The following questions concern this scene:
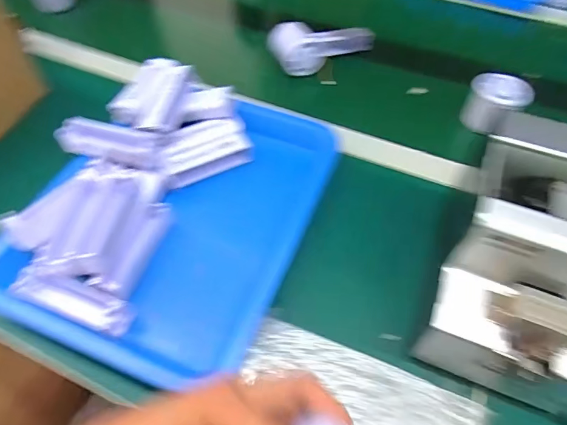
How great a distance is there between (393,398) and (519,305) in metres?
0.126

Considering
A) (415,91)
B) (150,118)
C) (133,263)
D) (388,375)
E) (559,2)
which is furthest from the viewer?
(559,2)

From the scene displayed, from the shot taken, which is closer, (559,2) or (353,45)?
(353,45)

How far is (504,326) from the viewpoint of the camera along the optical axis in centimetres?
29.2

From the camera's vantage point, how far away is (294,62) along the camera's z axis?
1.920 feet

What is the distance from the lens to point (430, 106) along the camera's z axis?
1.967ft

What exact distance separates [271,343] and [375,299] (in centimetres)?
13.1

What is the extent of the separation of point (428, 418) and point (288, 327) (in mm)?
136

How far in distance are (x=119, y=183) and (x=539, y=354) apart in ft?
1.260

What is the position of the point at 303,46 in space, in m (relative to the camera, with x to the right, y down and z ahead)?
(0.029, -0.237, 0.575)

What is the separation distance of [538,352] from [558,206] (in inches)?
4.41

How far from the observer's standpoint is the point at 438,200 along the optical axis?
0.425 meters

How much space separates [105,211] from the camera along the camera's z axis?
1.247 ft

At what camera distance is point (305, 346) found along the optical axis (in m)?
0.361

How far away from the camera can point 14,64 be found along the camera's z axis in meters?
0.493

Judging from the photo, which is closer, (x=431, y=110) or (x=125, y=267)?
(x=125, y=267)

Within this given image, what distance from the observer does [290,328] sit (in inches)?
14.56

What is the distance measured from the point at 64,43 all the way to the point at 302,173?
1.642ft

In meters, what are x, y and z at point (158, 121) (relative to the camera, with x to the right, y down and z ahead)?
(-0.142, -0.103, 0.458)

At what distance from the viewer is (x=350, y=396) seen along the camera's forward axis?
0.337 meters

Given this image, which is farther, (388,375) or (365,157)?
(365,157)

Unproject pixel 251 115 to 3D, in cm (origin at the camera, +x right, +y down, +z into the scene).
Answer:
(-3.9, -11.9, 49.3)

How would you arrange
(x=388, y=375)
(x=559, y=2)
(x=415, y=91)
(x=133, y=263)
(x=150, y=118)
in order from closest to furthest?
(x=388, y=375), (x=133, y=263), (x=150, y=118), (x=415, y=91), (x=559, y=2)
